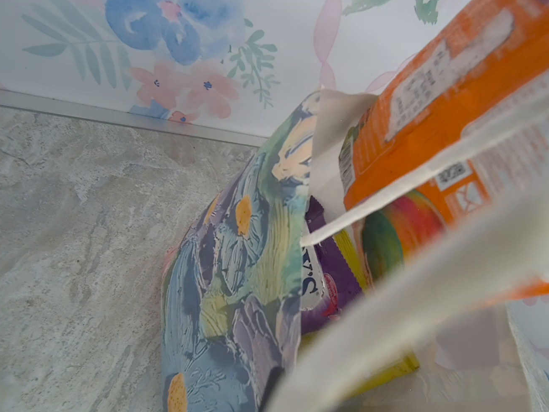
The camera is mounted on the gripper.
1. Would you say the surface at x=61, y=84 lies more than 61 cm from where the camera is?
No
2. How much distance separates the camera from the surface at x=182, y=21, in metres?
0.347 m
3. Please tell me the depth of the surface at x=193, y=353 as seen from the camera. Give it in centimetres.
14.7 cm
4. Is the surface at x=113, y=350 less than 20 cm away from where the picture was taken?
No
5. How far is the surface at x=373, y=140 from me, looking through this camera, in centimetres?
12.3 cm
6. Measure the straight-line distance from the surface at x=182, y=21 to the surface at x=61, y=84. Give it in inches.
6.8 in
